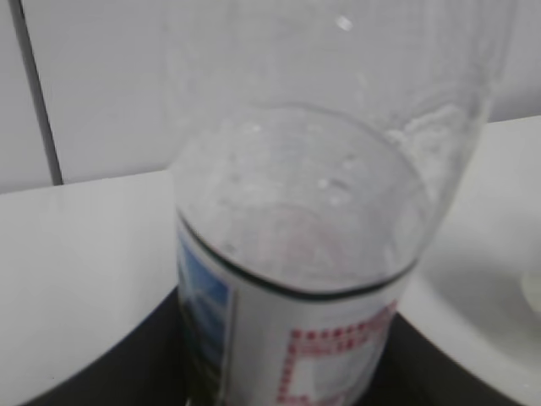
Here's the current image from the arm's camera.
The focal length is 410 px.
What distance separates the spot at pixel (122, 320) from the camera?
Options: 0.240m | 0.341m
0.240m
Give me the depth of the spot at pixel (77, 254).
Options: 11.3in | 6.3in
11.3in
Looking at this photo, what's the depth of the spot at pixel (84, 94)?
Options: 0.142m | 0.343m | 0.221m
0.343m
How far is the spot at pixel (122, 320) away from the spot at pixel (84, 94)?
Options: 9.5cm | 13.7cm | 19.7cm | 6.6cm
19.7cm
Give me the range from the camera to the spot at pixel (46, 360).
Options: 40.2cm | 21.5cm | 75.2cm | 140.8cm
21.5cm
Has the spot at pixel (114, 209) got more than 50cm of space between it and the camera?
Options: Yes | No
No
